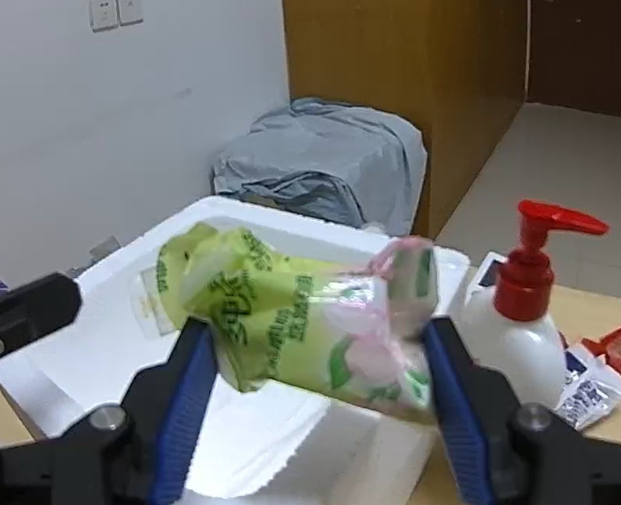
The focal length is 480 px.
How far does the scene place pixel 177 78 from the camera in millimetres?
1333

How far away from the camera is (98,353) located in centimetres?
23.7

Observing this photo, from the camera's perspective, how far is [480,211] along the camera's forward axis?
212.3 cm

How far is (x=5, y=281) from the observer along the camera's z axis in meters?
1.01

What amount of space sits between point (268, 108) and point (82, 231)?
87.3 cm

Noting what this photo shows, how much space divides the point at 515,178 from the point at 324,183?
1508 millimetres

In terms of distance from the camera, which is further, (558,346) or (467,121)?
(467,121)

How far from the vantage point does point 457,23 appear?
165.0 centimetres

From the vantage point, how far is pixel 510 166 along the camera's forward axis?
8.244 feet

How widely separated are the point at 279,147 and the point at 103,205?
0.60 m

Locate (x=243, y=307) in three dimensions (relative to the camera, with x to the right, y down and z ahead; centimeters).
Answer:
(-1.5, 1.3, 10.6)

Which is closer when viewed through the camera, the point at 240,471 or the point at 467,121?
the point at 240,471

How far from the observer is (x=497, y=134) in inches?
107.27

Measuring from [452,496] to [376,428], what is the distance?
0.18 metres

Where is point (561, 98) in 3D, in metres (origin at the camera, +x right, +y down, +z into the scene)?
(2.085, -1.231, 3.423)

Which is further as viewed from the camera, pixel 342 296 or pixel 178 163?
pixel 178 163

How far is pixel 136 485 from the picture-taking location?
0.07 metres
